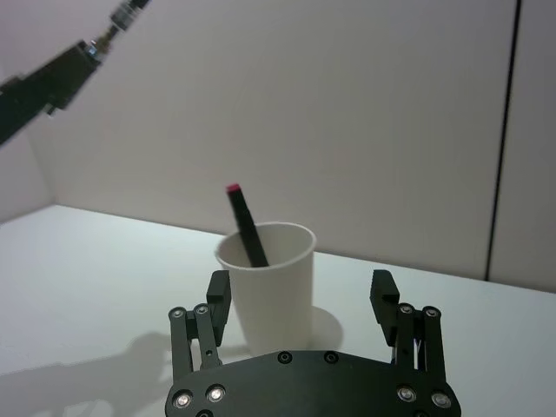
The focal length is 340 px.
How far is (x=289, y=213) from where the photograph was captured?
0.51m

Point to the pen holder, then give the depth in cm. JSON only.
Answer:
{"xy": [270, 278], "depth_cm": 26.3}

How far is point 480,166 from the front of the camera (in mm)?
358

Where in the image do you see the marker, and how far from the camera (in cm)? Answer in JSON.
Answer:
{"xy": [245, 221], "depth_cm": 31.9}

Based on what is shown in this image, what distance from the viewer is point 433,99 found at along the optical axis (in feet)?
1.17

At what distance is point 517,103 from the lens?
1.057 ft

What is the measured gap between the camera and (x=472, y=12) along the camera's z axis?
31.4 centimetres

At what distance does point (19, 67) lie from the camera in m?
0.73

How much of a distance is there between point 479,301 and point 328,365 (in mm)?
320

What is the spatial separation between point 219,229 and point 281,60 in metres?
0.31

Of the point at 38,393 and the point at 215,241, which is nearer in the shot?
the point at 38,393

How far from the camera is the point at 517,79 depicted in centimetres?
31.5

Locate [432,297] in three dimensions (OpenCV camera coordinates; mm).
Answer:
(171, 100, 380)

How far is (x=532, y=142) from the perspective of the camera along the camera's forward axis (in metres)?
0.33

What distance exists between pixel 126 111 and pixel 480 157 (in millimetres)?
563

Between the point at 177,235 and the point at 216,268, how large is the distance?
15.8 centimetres

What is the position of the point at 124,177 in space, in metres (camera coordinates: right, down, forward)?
(-0.314, -0.063, 0.690)

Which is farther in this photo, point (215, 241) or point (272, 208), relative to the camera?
point (215, 241)

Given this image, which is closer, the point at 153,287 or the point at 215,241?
the point at 153,287
